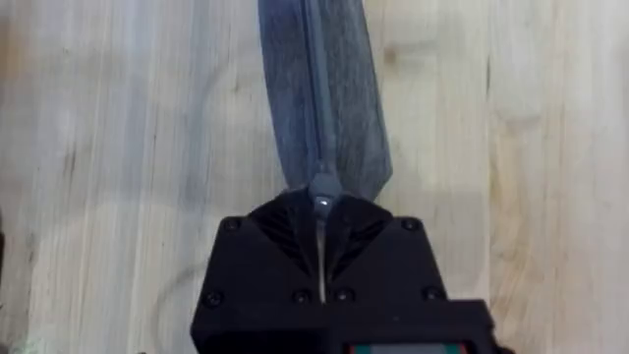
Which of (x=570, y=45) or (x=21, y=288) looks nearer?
(x=21, y=288)

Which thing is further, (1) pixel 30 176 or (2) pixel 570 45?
(2) pixel 570 45

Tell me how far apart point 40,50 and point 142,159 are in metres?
0.12

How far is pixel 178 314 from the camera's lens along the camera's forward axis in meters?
0.28

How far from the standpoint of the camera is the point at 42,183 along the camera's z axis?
278mm

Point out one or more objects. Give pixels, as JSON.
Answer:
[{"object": "bag", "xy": [319, 88]}]

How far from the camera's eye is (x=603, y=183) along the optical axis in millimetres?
303

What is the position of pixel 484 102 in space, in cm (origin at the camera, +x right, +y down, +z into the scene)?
(13.9, -5.8, 30.2)

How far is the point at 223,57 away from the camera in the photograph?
0.29 metres

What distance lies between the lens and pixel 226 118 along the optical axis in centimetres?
29.0

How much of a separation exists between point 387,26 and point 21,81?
0.30 meters

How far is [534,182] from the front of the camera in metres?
0.30

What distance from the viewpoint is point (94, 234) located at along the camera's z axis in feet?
0.91

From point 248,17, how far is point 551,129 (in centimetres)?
27.1

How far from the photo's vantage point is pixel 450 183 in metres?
0.29

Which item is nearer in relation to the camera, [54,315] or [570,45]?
[54,315]

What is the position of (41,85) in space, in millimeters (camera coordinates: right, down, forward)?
(-219, -69, 284)

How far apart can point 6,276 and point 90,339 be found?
0.262 feet
